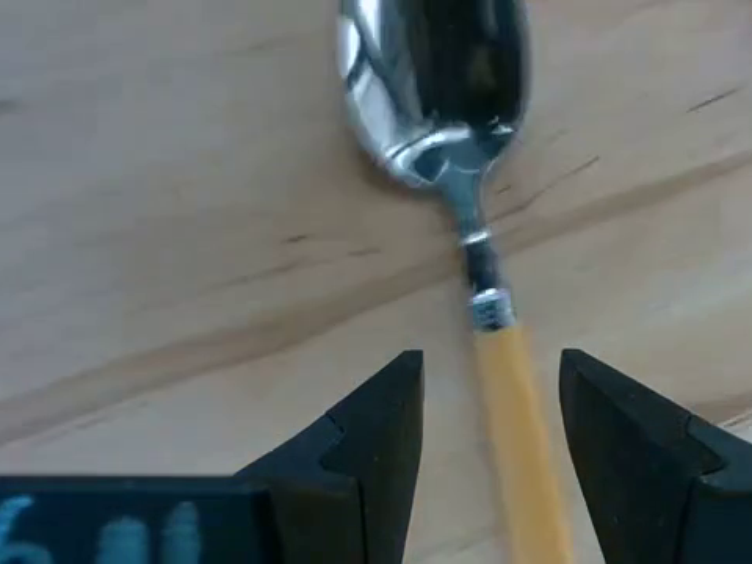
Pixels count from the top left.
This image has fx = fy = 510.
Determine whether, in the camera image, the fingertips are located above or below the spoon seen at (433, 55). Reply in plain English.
In the camera image, the fingertips are below the spoon seen at (433, 55).
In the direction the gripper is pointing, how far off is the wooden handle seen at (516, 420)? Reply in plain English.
The approach depth from the fingertips to the wooden handle seen at (516, 420) is about 3.3 cm.
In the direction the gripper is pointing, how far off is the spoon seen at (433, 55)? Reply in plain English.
The approach depth from the fingertips to the spoon seen at (433, 55) is about 2.8 cm.
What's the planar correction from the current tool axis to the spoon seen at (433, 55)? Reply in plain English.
To center the spoon seen at (433, 55) on the tool axis, the gripper moves 1.4 cm to the left and 6.5 cm up.
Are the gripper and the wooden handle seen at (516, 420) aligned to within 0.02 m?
No
